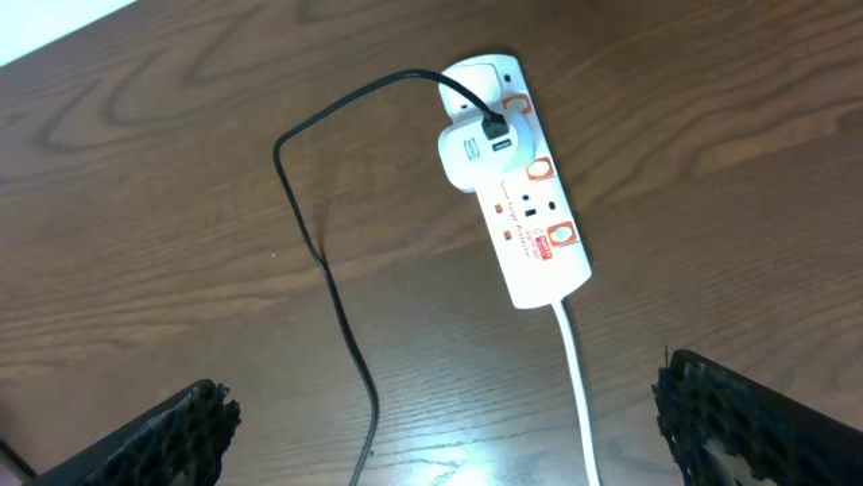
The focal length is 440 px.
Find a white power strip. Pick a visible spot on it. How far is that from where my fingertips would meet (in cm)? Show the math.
Where the fingertips would meet: at (426, 401), depth ~ 9.5 cm
White power strip: at (502, 168), depth ~ 31.5 cm
Ahead = object depth - fingertip depth = 31.5 - 9.5 = 22.0 cm
Right of the fingertips ~ 5.4 cm
Down from the fingertips ~ -8.7 cm
Straight-line distance = sqrt(ahead**2 + right**2 + down**2) = sqrt(22.0**2 + 5.4**2 + (-8.7)**2) = 24.3 cm
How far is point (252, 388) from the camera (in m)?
0.413
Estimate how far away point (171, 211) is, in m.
0.438
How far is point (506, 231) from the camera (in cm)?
34.5
